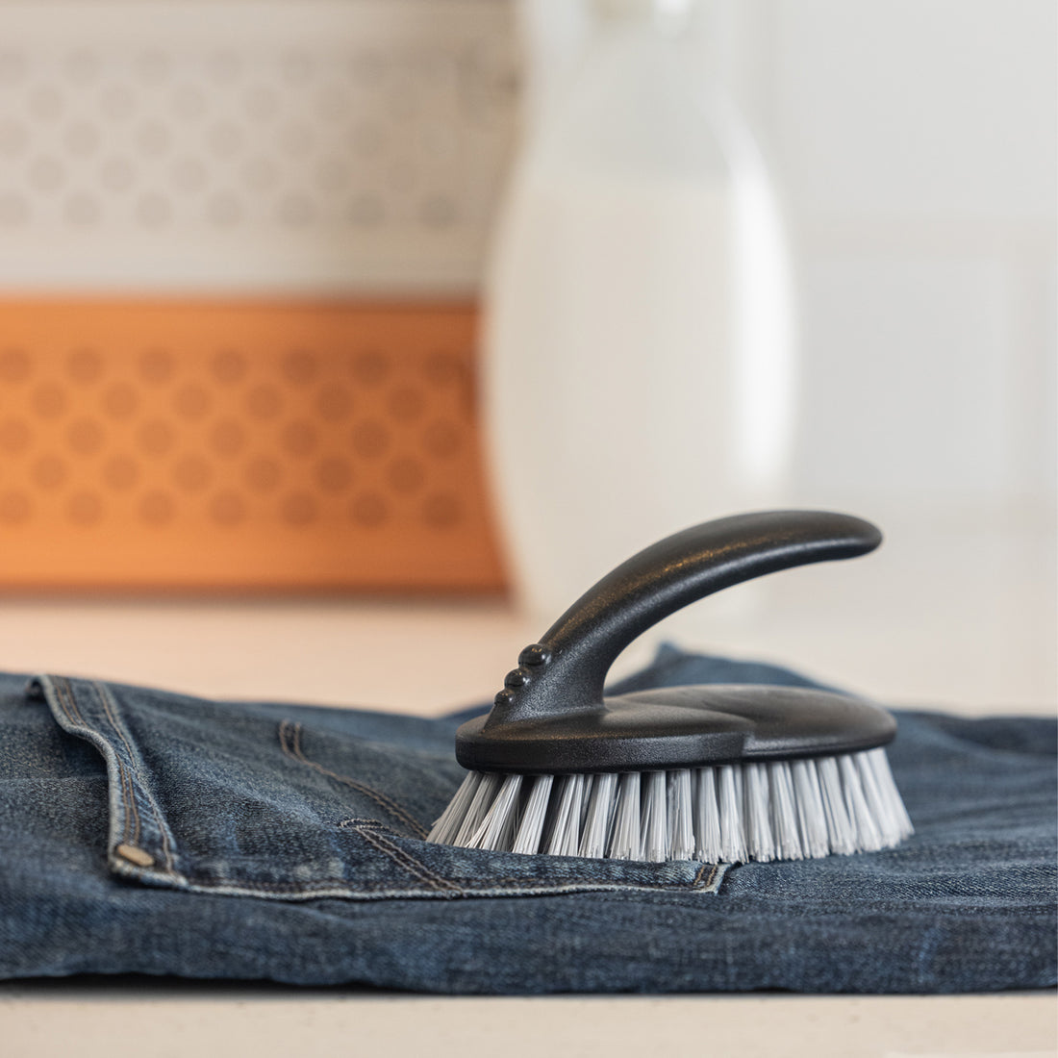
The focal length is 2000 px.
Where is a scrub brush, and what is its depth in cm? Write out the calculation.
Location: (677, 731)
Endpoints: (436, 824), (876, 706)
Size in the image = √((876 − 436)² + (824 − 706)²) = 456 px
Real size ≈ 13.6 cm
Depth = focal length × real size ÷ size in the image = 2000 × 13.6 ÷ 456 = 59.6 cm
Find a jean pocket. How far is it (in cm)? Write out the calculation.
Location: (298, 803)
Endpoints: (55, 718), (711, 893)
Size in the image = √((711 − 55)² + (893 − 718)²) = 679 px
Real size ≈ 19.9 cm
Depth = focal length × real size ÷ size in the image = 2000 × 19.9 ÷ 679 = 58.6 cm
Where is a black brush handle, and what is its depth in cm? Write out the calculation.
Location: (660, 596)
Endpoints: (486, 723), (847, 515)
Size in the image = √((847 − 486)² + (723 − 515)²) = 417 px
Real size ≈ 12.4 cm
Depth = focal length × real size ÷ size in the image = 2000 × 12.4 ÷ 417 = 59.5 cm
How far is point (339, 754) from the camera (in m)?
0.68
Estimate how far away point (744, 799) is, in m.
0.61
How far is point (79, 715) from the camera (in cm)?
62.1
